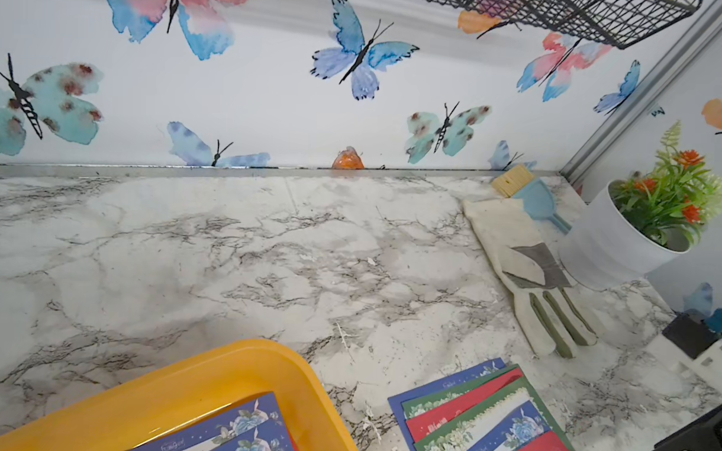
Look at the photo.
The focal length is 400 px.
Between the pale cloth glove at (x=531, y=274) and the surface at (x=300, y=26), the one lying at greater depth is the pale cloth glove at (x=531, y=274).
